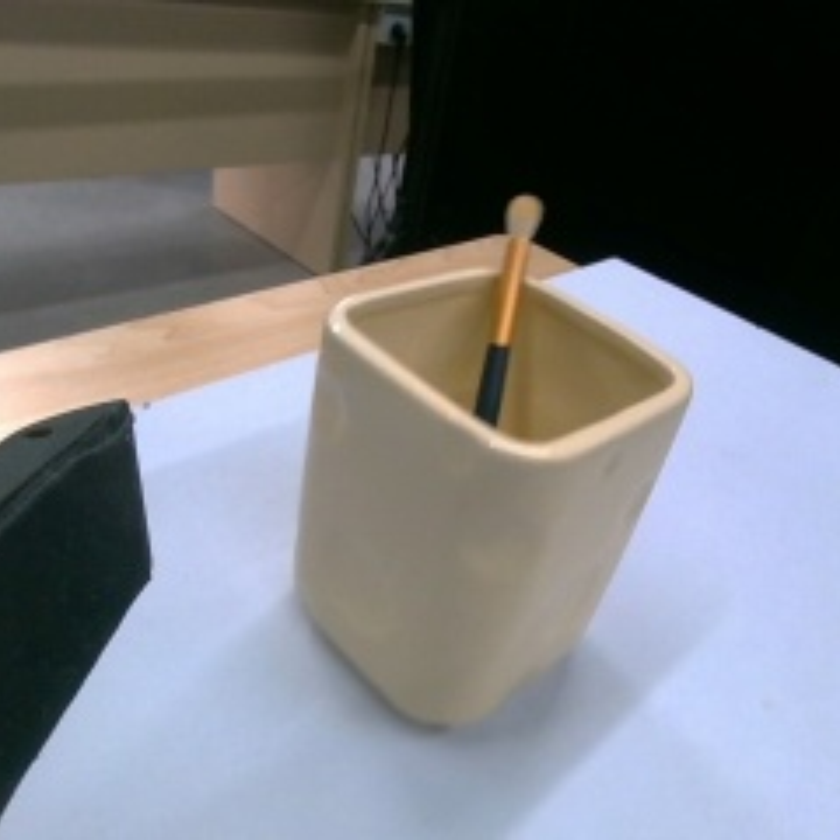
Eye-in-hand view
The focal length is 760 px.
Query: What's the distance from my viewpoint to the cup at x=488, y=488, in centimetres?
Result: The cup at x=488, y=488 sits 17.3 centimetres from the camera.
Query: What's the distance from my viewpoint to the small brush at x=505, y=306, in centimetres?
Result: The small brush at x=505, y=306 sits 23.6 centimetres from the camera.
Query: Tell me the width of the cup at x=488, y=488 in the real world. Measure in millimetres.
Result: The true width of the cup at x=488, y=488 is 101 millimetres.
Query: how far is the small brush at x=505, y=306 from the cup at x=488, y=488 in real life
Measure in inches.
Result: The straight-line distance between the cup at x=488, y=488 and the small brush at x=505, y=306 is 3.2 inches.
